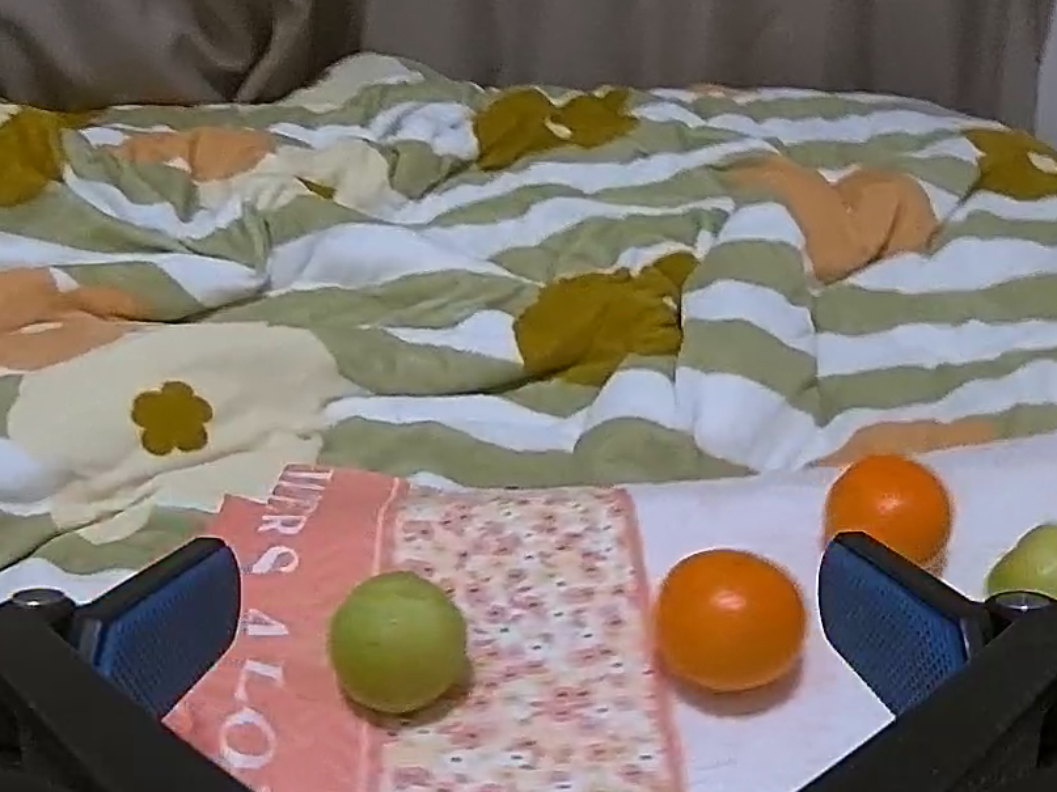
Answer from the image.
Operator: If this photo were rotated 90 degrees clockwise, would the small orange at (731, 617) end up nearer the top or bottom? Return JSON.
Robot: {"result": "bottom"}
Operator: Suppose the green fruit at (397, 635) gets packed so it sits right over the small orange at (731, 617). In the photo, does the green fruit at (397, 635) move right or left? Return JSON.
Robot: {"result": "right"}
